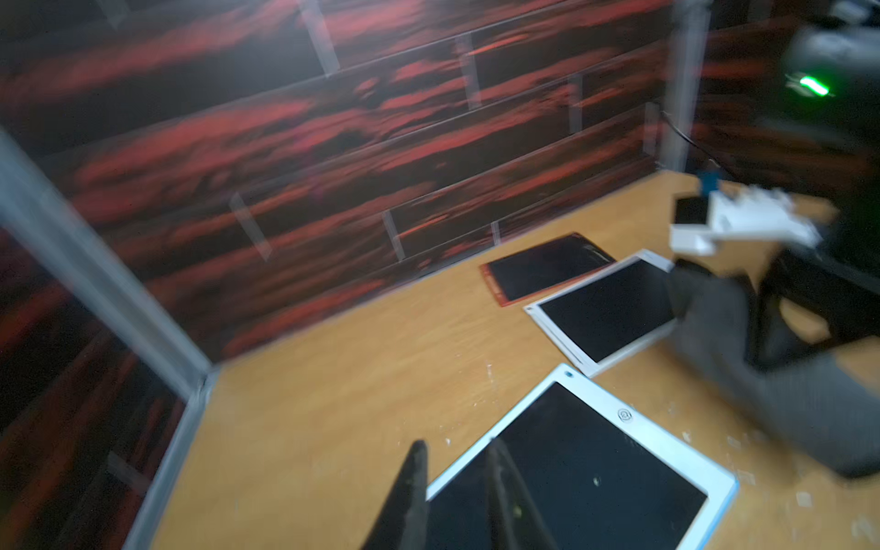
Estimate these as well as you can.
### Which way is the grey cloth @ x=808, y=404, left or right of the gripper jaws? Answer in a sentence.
With the gripper as reference, the grey cloth @ x=808, y=404 sits to the right.

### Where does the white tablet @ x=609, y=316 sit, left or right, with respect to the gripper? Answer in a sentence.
To line up with the white tablet @ x=609, y=316, the gripper must shift right.

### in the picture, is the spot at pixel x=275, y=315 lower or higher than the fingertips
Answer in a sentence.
In the picture, the spot at pixel x=275, y=315 appears higher than the fingertips.

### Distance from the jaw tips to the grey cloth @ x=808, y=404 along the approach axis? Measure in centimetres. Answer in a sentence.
Along the tool axis, the grey cloth @ x=808, y=404 sits beyond the tool tip by 9.1cm.

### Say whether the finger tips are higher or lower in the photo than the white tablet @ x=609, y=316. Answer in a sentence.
In the photo, the finger tips appear lower than the white tablet @ x=609, y=316.

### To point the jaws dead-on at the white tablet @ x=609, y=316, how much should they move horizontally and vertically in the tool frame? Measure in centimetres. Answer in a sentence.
The in-plane displacement from the gripper axis to the white tablet @ x=609, y=316 amounts to 22.8cm right and 15.5cm down.

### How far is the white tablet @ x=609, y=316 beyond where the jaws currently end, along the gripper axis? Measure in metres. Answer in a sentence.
The forward distance from the fingertips along the tool axis to the white tablet @ x=609, y=316 is 0.306m.

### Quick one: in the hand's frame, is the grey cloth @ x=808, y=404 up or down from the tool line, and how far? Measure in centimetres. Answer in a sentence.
The gripper's vertical error to the grey cloth @ x=808, y=404, expressed in its own frame, is 8.2cm down.

